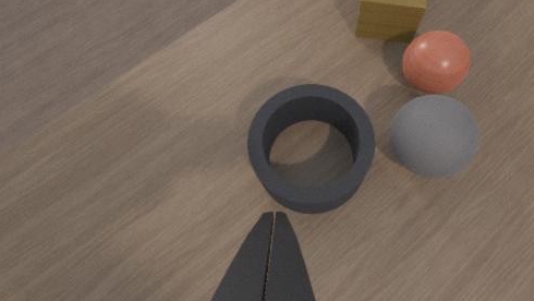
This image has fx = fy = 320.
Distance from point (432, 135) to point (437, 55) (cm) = 7.9
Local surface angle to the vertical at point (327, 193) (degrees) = 90
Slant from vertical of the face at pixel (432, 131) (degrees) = 65
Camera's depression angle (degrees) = 69
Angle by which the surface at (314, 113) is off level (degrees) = 90
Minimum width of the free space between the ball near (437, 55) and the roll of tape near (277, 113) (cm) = 6.3
